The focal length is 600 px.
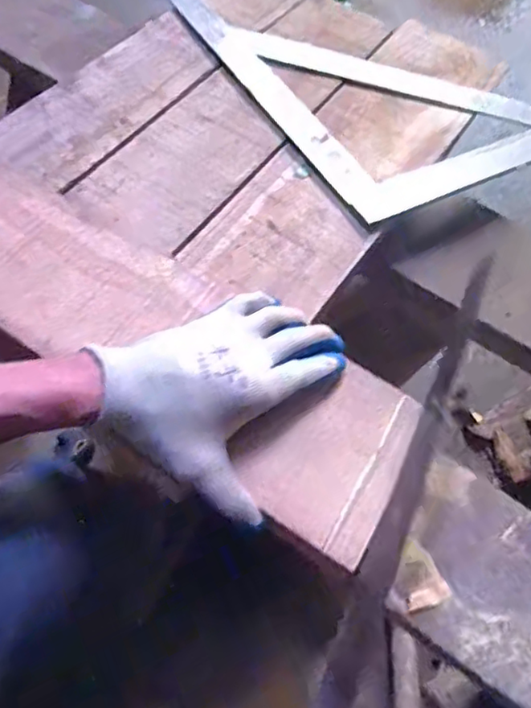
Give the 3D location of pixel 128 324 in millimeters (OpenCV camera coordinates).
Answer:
(-106, -23, 451)

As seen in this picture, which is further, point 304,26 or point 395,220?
point 304,26

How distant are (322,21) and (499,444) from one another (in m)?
0.744

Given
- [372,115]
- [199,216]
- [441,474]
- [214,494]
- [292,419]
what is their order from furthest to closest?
[372,115]
[199,216]
[441,474]
[292,419]
[214,494]

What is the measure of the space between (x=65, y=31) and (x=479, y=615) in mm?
818

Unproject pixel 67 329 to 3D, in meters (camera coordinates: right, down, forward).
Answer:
(-0.151, -0.019, 0.442)

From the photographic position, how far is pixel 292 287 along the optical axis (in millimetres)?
537

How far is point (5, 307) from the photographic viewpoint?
446 millimetres

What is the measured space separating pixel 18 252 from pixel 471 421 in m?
0.866

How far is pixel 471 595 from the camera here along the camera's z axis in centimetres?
45.8

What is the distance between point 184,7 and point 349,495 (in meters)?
0.627

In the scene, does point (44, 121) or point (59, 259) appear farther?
point (44, 121)

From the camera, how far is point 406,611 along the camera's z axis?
0.444 m

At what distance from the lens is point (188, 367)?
0.396m

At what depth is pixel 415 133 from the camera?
66.8 centimetres

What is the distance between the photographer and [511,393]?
1.133 metres

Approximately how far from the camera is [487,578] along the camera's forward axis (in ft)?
1.534

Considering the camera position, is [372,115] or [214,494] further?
[372,115]

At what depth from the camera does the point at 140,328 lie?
17.78 inches

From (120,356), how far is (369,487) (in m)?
0.190

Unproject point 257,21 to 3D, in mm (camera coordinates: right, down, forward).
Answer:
(-12, -424, 746)

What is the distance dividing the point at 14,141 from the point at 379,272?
388mm

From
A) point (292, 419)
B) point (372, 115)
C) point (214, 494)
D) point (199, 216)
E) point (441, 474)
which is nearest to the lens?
point (214, 494)
